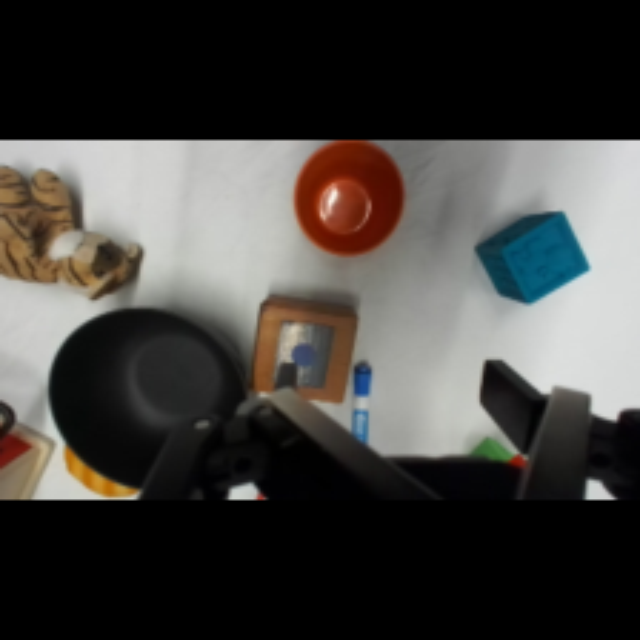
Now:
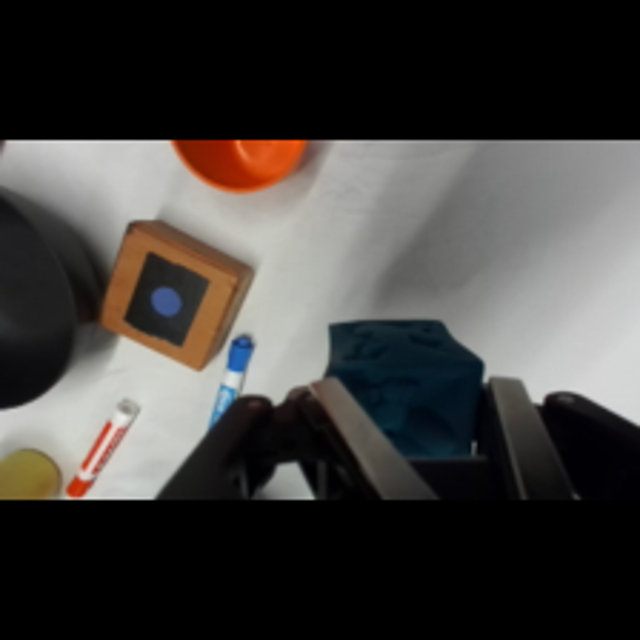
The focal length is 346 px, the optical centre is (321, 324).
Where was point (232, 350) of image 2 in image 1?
[356, 378]
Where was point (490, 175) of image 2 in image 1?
[525, 177]
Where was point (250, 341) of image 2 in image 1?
[367, 367]
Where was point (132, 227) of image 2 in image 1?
[264, 305]
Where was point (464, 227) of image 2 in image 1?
[516, 222]
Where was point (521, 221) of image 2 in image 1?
[561, 203]
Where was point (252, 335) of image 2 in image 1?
[367, 361]
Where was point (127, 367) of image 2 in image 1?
hidden
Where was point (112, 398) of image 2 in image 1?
hidden
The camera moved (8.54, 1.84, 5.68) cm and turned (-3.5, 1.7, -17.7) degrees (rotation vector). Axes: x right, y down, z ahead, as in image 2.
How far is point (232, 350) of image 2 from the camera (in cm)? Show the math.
Match in image 1: (356, 378)
Lens distortion: small
Corrected for the turn = (356, 378) rotated by (3.5, -1.7, 17.7) degrees = (331, 363)
Disparity in x = 331 - 232 = 99 px
Pixels from centre = 331 - 321 = 10 px
Depth = (focal length × move right - pixels from centre × move ahead) / disparity = (346 × 8.54 - 10 × 5.68) / 99 = (2954.84 - 56.8) / 99 = 2898.04 / 99 = 29.3 cm
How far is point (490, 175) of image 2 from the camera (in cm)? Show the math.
Match in image 1: (525, 177)
Lens distortion: small
Corrected for the turn = (525, 177) rotated by (3.5, -1.7, 17.7) degrees = (554, 223)
Disparity in x = 554 - 490 = 64 px
Pixels from centre = 554 - 321 = 233 px
Depth = (focal length × move right - pixels from centre × move ahead) / disparity = (346 × 8.54 - 233 × 5.68) / 64 = (2954.84 - 1323.44) / 64 = 1631.4 / 64 = 25.5 cm
